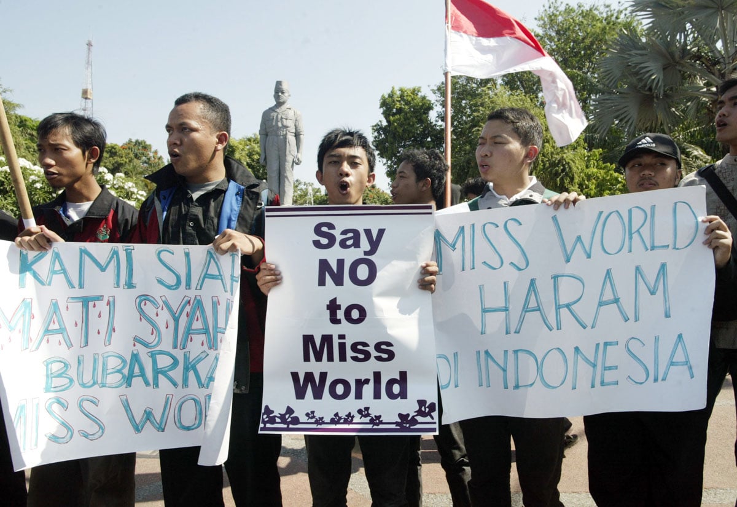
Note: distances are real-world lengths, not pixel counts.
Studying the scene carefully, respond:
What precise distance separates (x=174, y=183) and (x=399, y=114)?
3258cm

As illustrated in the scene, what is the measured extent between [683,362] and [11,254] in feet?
8.71

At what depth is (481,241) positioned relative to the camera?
2.53 meters

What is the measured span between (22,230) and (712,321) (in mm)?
2934

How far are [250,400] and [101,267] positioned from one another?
81 centimetres

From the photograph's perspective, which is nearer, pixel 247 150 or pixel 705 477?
pixel 705 477

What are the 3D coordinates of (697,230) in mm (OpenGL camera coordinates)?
(1273, 88, -2383)

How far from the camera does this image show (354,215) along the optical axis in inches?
95.6

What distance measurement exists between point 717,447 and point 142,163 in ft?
186

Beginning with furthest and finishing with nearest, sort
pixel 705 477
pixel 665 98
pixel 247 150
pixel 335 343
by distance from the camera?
pixel 247 150
pixel 665 98
pixel 705 477
pixel 335 343

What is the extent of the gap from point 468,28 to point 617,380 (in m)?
3.23

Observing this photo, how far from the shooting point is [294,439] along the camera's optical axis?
14.9 feet

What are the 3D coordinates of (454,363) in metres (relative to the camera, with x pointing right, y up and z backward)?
(0.35, -0.44, -2.48)

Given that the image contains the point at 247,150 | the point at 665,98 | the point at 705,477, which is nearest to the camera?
the point at 705,477

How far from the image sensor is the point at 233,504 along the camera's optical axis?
337cm

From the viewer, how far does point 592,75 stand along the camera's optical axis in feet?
108

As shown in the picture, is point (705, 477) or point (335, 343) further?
point (705, 477)

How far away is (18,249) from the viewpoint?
2447 millimetres

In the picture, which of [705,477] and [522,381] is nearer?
[522,381]

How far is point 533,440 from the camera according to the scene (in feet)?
8.14

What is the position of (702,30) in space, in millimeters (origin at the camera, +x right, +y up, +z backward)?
(6602, 4401, -12148)

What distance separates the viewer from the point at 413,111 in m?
34.1

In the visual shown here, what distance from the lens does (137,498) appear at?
3.45 metres
